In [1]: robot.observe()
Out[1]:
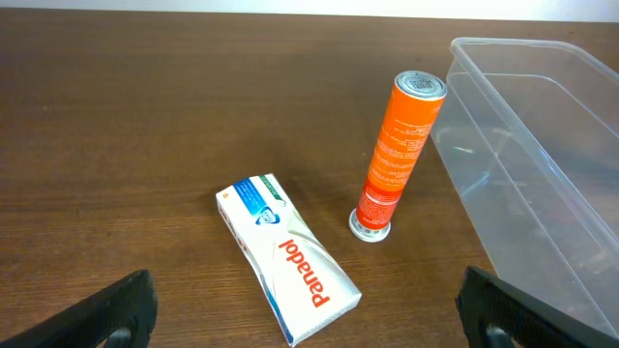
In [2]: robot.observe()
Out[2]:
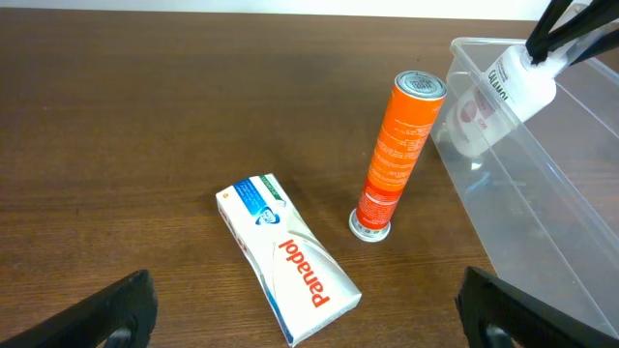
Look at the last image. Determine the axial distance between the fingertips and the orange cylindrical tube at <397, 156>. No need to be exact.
10 cm
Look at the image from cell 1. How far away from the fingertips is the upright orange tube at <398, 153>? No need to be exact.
11 cm
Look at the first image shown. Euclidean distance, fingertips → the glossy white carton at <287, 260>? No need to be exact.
11 cm
